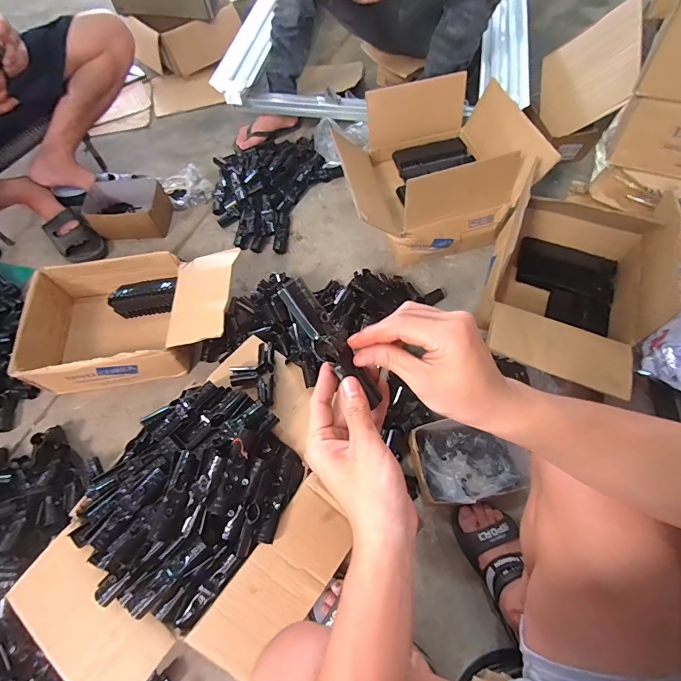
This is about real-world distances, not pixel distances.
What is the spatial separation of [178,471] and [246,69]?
43.20 inches

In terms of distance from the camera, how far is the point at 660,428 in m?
0.326

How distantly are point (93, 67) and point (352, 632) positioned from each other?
1.337 metres

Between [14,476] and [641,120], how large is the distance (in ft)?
4.545

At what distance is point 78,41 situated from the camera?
0.953m

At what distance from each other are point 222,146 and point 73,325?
2.412ft

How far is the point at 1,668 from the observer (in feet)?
2.028

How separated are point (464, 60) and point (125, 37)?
2.896ft

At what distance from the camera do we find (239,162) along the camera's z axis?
1.164m

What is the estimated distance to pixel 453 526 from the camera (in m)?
0.725

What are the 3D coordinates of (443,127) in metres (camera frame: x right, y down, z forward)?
(0.279, -0.577, 1.035)

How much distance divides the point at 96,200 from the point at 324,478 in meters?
1.148

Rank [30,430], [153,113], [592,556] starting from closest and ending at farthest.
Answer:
[592,556] → [30,430] → [153,113]

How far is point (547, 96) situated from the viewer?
3.654 ft

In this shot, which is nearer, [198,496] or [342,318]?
[198,496]

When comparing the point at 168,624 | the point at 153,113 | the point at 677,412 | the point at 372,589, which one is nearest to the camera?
the point at 372,589

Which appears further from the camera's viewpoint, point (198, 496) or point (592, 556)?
point (198, 496)

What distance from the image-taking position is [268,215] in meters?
1.062

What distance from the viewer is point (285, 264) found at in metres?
1.039

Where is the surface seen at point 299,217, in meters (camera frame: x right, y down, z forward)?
(-0.118, -0.358, 1.107)

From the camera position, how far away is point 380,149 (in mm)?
1044

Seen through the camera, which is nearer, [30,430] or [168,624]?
[168,624]

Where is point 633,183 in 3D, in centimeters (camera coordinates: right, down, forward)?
(60.7, -32.6, 79.0)
